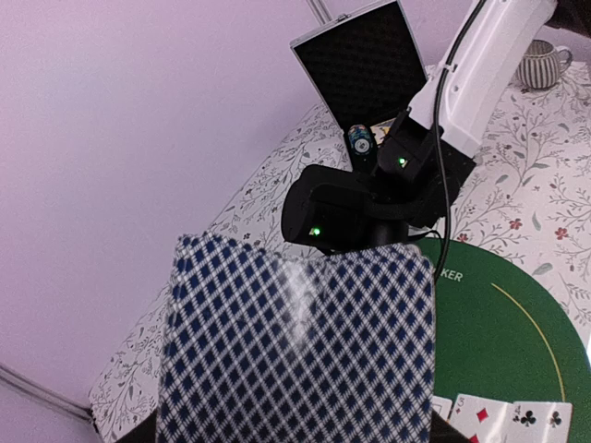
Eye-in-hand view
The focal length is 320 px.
Less than 51 centimetres between the lens and pixel x=400, y=167? (yes/no) Answer: yes
Find the distance between pixel x=65, y=19 and the camera. A rough figure will do. Say it as you would aloud. Answer: forty centimetres
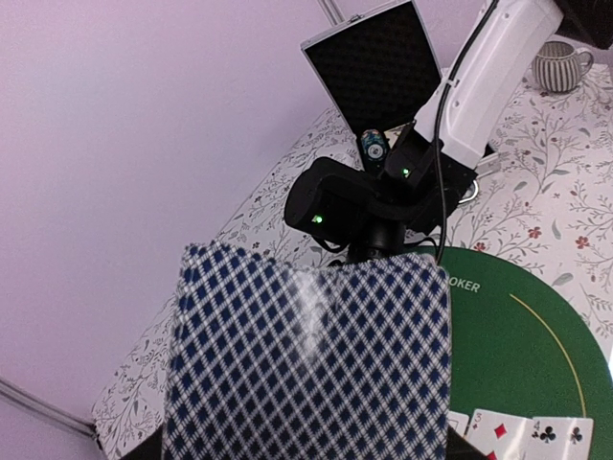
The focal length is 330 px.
Less than 56 centimetres between the lens and pixel x=304, y=154? (yes/no) Answer: no
Find the distance between pixel x=43, y=307 and the camera. A rough figure will do. Say it as you would aloud. Answer: forty-six centimetres
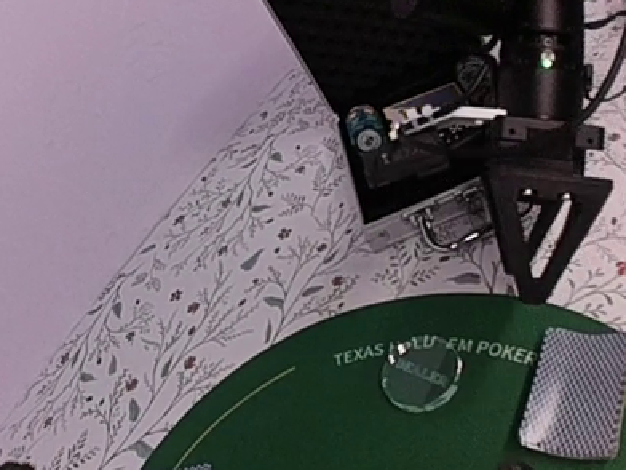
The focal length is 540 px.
Less than 100 centimetres between the lens and pixel x=604, y=67? (yes/no) Answer: yes
Find the distance between pixel x=500, y=187 and the camera. A rough figure will do. Say it as you would aloud. Answer: twenty-seven centimetres
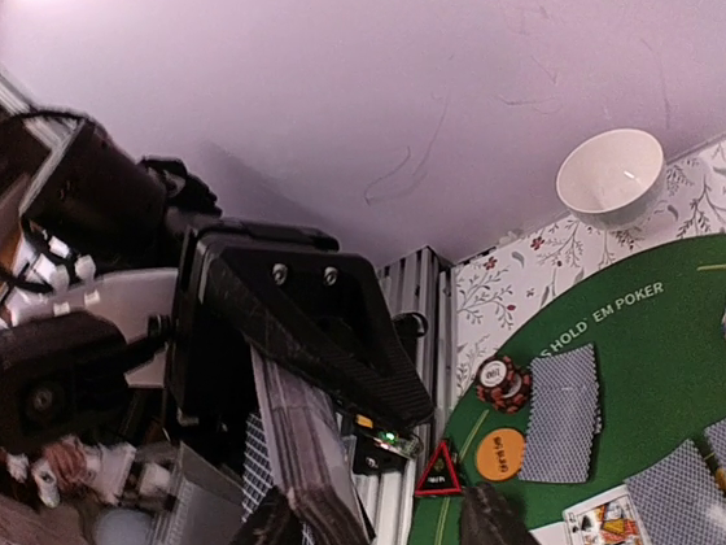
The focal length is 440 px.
Less than 100 centimetres between the lens and pixel x=61, y=108? (yes/no) Answer: yes
Find the distance between pixel x=147, y=77 and the camera. A rough figure will do. Say it as you would aloud. Answer: forty-eight centimetres
